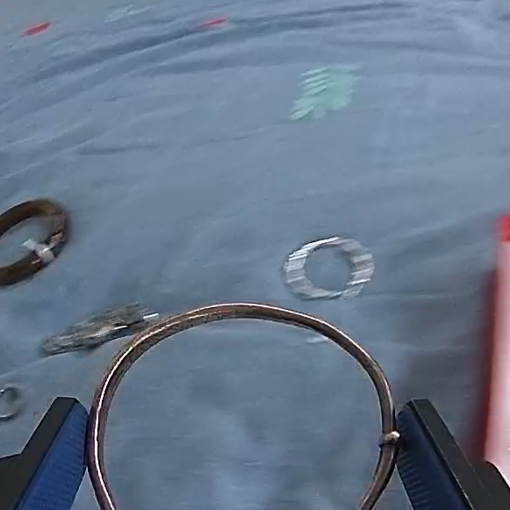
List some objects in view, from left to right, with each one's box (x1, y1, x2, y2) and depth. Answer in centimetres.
silver hair clip: [40, 304, 160, 356], 28.2 cm
silver ring: [283, 236, 374, 300], 28.0 cm

